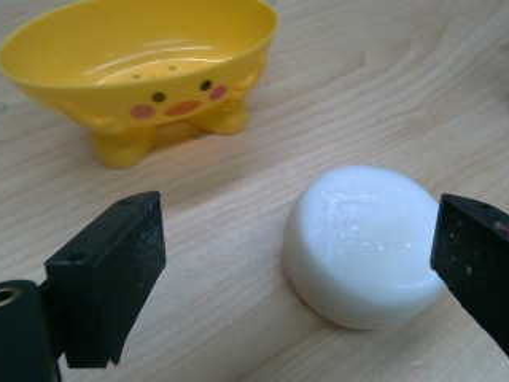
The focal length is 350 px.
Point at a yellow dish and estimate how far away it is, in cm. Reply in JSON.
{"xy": [135, 66], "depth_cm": 18.7}
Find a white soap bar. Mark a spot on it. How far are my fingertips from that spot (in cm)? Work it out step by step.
Where the fingertips would meet: at (293, 214), depth ≈ 11.4 cm
White soap bar: at (363, 217), depth ≈ 13.2 cm
Ahead = object depth - fingertip depth = 13.2 - 11.4 = 1.8 cm
Right of the fingertips ≈ 2.8 cm
Down from the fingertips ≈ 0.2 cm
Straight-line distance = sqrt(ahead^2 + right^2 + down^2) = sqrt(1.8^2 + 2.8^2 + 0.2^2) = 3.3 cm
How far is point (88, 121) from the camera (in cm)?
14.6
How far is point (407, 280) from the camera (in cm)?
12.1
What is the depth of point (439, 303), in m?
0.154
